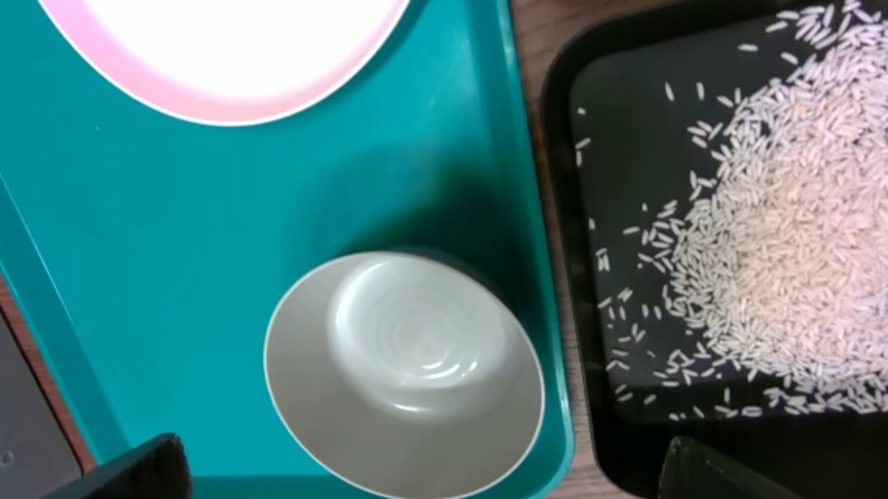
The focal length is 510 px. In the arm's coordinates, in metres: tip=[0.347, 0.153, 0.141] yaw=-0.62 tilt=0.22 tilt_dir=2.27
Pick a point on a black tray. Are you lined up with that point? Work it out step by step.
Black tray: pixel (848, 457)
Spot straight below the gripper: (493, 241)
Gap right in the image ≈ 0.162 m
Gap up in the image ≈ -0.086 m
Image right, in the arm's axes = (cos(yaw), sin(yaw)) = (cos(-0.62), sin(-0.62)) = (0.814, -0.581)
Image up, in the arm's axes = (-sin(yaw), cos(yaw)) = (0.581, 0.814)
Move = gap right × image right + gap up × image up = 0.162 × (0.814, -0.581) + (-0.086) × (0.581, 0.814) = (0.082, -0.164) m
Goal = tip + move = (0.347, 0.153) + (0.082, -0.164) = (0.429, -0.011) m
Length of the move = √(0.082² + (-0.164)²) = 0.183 m
Lined up (within 0.02 m)? 0.183 ≥ 0.02, so no
